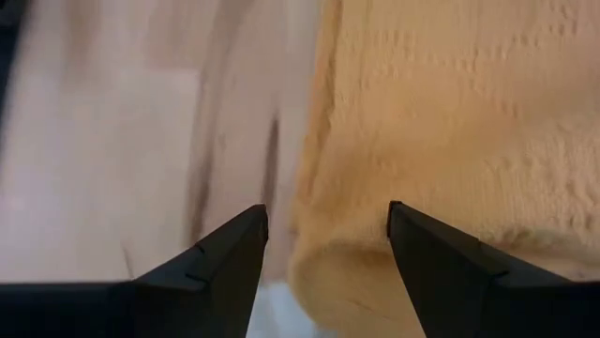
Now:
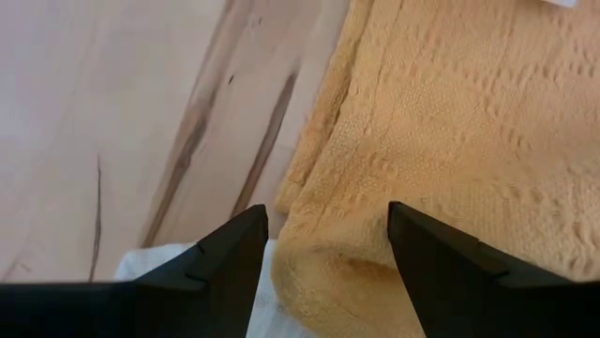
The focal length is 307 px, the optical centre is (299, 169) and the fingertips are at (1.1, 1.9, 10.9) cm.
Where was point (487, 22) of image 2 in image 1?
[452, 9]
